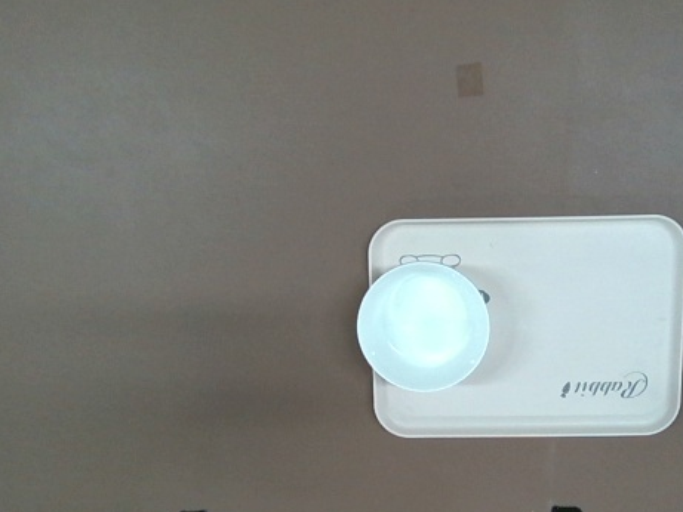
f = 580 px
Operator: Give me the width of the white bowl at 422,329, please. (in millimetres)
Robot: 119
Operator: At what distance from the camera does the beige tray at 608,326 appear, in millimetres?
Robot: 564
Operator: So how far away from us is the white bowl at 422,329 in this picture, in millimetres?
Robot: 555
